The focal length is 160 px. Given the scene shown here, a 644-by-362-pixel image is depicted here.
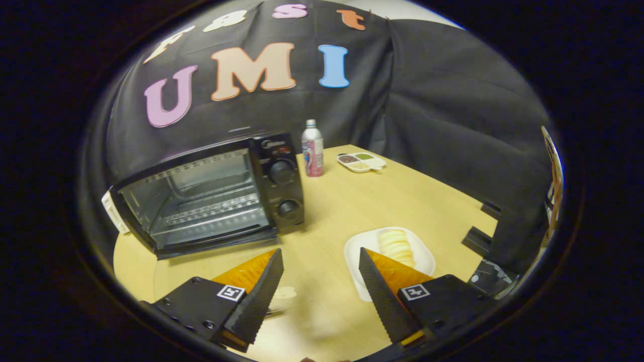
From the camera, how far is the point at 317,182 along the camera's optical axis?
18.76 inches

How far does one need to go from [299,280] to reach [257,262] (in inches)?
5.11

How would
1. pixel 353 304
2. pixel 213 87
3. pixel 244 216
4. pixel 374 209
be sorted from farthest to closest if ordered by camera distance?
pixel 213 87, pixel 374 209, pixel 244 216, pixel 353 304

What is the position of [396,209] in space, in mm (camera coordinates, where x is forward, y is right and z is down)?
(356, 165, 58)

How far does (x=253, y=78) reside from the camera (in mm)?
472

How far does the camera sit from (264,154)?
205mm

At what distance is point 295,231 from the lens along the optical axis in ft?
0.966

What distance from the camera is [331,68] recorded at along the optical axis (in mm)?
578

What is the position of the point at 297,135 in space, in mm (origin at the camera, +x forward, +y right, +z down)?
(703, -128, -270)

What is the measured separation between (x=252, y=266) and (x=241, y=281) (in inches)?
0.94

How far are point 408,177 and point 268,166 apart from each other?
456mm

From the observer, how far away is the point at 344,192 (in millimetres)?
421

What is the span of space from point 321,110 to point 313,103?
0.195 feet

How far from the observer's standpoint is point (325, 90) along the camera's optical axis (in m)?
0.639

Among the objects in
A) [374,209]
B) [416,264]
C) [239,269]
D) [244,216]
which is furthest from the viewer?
[374,209]

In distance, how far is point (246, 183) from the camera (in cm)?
38.4

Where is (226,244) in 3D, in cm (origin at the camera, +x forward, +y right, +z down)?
(22.8, -16.9, 11.0)

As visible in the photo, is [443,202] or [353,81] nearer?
[443,202]

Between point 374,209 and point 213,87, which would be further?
point 213,87

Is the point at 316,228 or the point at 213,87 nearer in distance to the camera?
the point at 316,228

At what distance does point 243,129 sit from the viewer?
1.896 ft

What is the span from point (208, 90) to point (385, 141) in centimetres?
102.4

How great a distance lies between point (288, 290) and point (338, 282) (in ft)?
0.243
